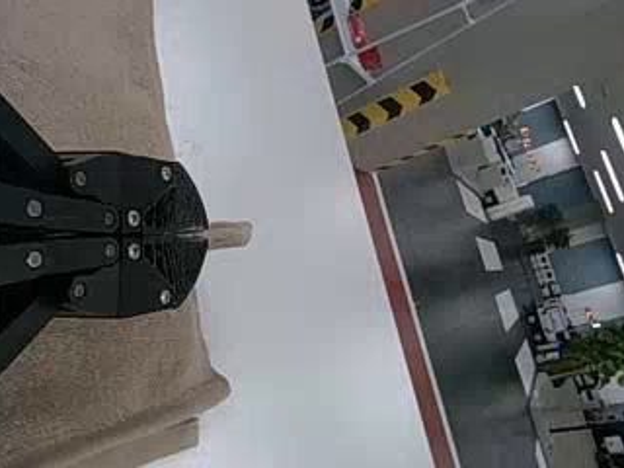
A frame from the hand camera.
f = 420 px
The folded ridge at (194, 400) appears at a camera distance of 0.26 m.
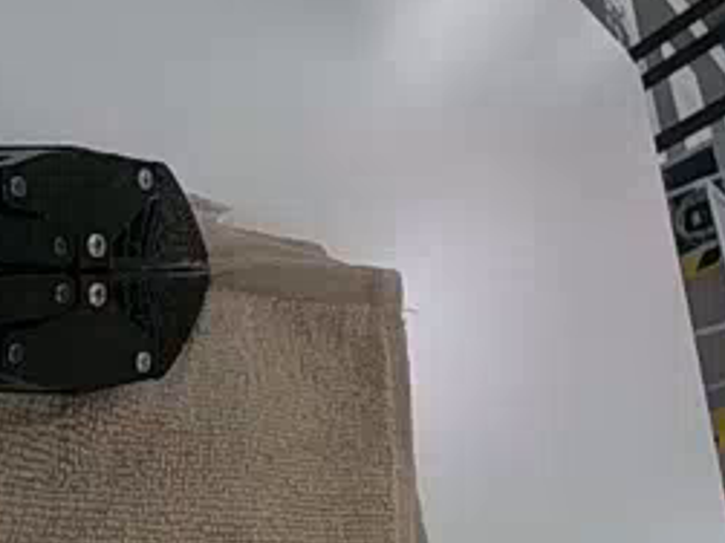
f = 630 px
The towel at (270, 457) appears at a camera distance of 0.23 m.
